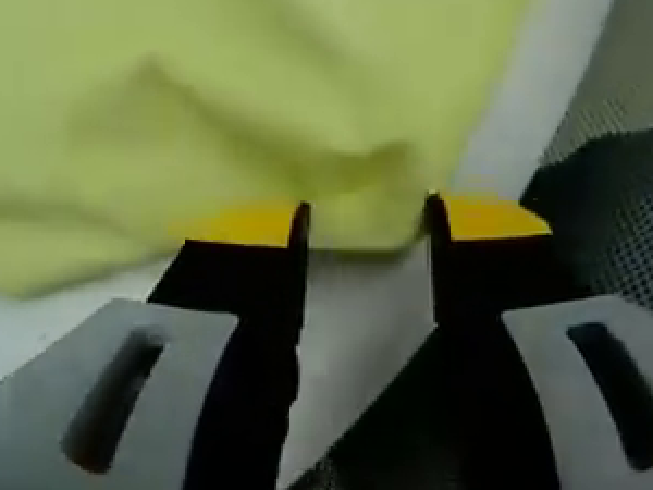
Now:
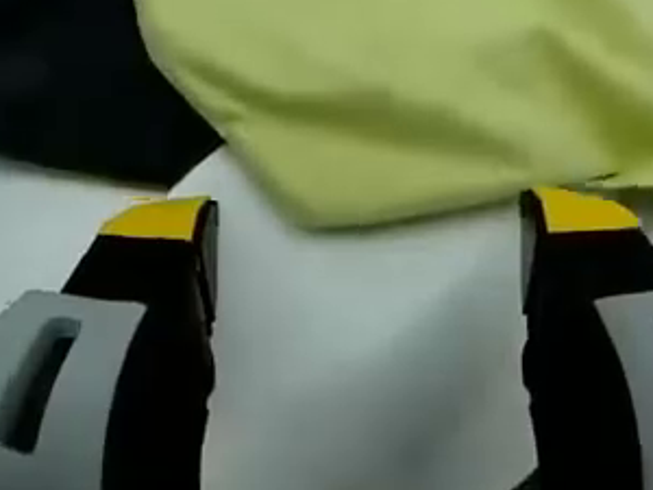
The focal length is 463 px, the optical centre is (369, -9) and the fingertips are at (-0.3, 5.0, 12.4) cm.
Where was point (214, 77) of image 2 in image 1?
out of view
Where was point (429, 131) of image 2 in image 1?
[58, 209]
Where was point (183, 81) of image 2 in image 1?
out of view
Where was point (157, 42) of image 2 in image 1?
out of view
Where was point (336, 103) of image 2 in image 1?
out of view
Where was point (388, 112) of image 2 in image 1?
[18, 196]
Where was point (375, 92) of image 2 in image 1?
out of view
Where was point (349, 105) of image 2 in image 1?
out of view
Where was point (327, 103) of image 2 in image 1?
out of view
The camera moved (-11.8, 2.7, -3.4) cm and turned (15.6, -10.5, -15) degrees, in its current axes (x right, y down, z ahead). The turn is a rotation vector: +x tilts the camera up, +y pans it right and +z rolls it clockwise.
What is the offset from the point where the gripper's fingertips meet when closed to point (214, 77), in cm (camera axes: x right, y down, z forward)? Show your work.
Same point in image 1: out of view, so can't triangulate
Depth by eye ~ 13.5 cm
Right of the camera ~ -4.8 cm
Down from the camera ~ 2.6 cm
Offset = (right, down, depth) - fingertips = (-4.8, 2.6, 13.5) - (-0.3, 5.0, 12.4) = (-4.5, -2.4, 1.1) cm
Between the fingers? no
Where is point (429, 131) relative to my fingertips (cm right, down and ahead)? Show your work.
Same point in image 1: (58, 209)
Lens distortion: too large to triangulate
Depth by eye ~ 14.3 cm
Right of the camera ~ 1.9 cm
Down from the camera ~ 4.5 cm
Offset = (right, down, depth) - fingertips = (1.9, 4.5, 14.3) - (-0.3, 5.0, 12.4) = (2.2, -0.5, 1.9) cm
Between the fingers? no
